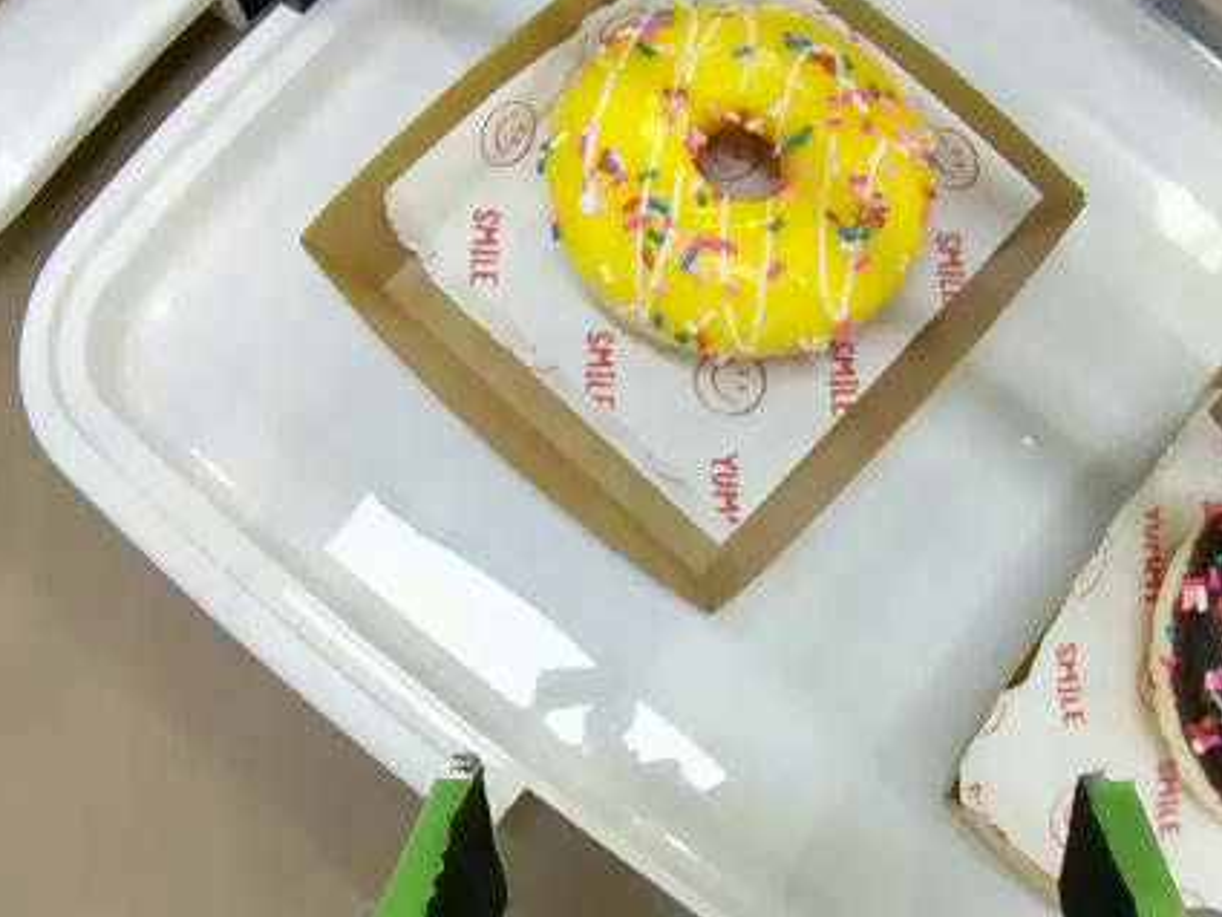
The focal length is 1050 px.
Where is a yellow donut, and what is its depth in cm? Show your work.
Pixel: (736, 275)
Edge pixels: (545, 173), (934, 190)
Span in the image = sqrt((934 - 545)^2 + (190 - 173)^2) = 389 px
Real span ≈ 9.1 cm
Distance = focal length * real span / span in the image = 1050 * 9.1 / 389 = 24.6 cm
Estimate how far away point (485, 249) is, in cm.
25.1
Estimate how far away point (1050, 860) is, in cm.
23.2
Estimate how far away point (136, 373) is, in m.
0.233
